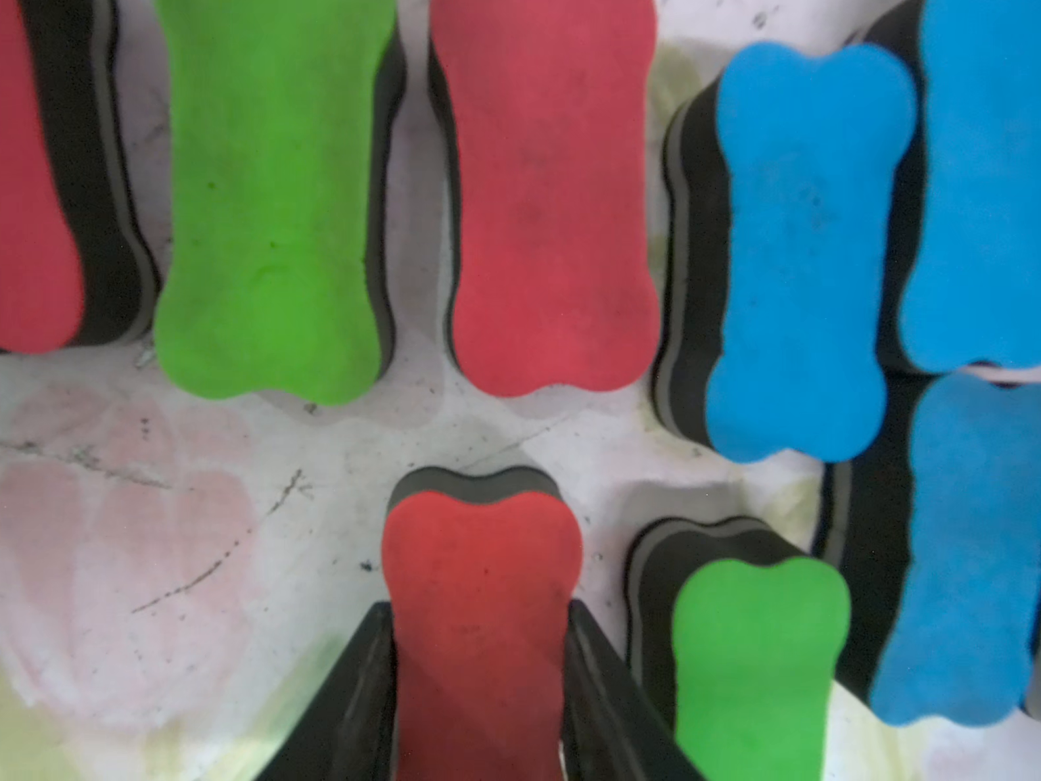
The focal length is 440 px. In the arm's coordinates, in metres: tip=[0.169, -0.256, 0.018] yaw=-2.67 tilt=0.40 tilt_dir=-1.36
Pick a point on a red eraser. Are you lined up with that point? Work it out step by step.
Red eraser: pixel (479, 574)
Spot straight below the gripper: (477, 626)
Error right in the picture: about -0.001 m
Error up in the picture: about 0.017 m
Picture right, in the arm's axes = (cos(yaw), sin(yaw)) = (cos(-2.67), sin(-2.67)) = (-0.891, -0.454)
Picture up, in the arm's axes = (-sin(yaw), cos(yaw)) = (0.454, -0.891)
Move = error right * picture right + error up * picture up = -0.001 * (-0.891, -0.454) + 0.017 * (0.454, -0.891) = (0.009, -0.015) m
New position = tip + move = (0.169, -0.256) + (0.009, -0.015) = (0.178, -0.271) m
Distance to move = sqrt(0.009^2 + (-0.015)^2) = 0.017 m
Lined up (within 0.02 m)? 0.017 < 0.02, so yes
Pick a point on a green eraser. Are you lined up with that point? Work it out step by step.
Green eraser: pixel (756, 661)
Spot straight below the gripper: (477, 626)
Error right in the picture: about 0.057 m
Error up in the picture: about -0.004 m
Picture right, in the arm's axes = (cos(yaw), sin(yaw)) = (cos(-2.67), sin(-2.67)) = (-0.891, -0.454)
Picture up, in the arm's axes = (-sin(yaw), cos(yaw)) = (0.454, -0.891)
Move = error right * picture right + error up * picture up = 0.057 * (-0.891, -0.454) + (-0.004) * (0.454, -0.891) = (-0.053, -0.022) m
New position = tip + move = (0.169, -0.256) + (-0.053, -0.022) = (0.116, -0.278) m
Distance to move = sqrt((-0.053)^2 + (-0.022)^2) = 0.057 m
Lined up (within 0.02 m)? 0.057 >= 0.02, so no
